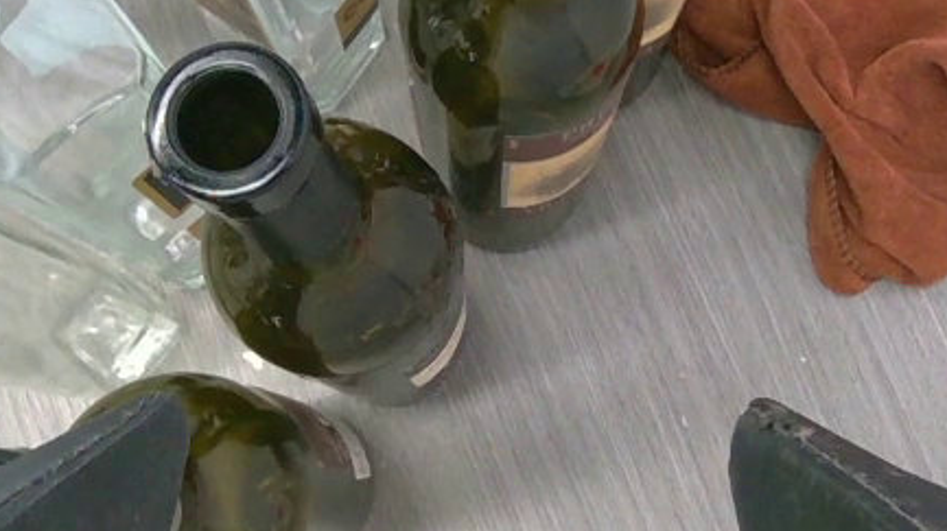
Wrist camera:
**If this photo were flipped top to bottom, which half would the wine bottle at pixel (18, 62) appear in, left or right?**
left

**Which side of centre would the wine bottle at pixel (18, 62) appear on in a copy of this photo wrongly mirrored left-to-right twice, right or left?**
left

